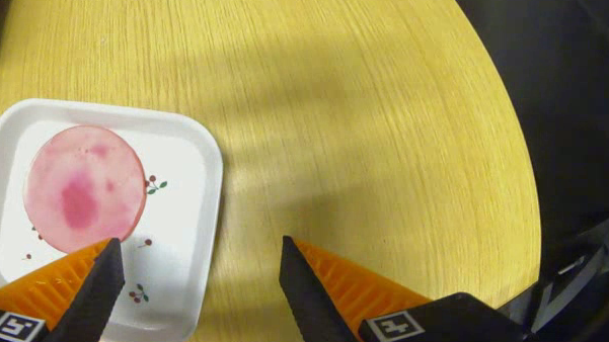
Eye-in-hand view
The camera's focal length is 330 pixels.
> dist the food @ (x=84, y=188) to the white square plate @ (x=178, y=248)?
6.8 cm.
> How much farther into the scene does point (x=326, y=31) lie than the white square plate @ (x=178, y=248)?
3.9 cm.
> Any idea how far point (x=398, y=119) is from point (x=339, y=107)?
4.1 cm.
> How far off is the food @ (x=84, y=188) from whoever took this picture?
15.7 cm.
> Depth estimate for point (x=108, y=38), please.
17.4 cm.
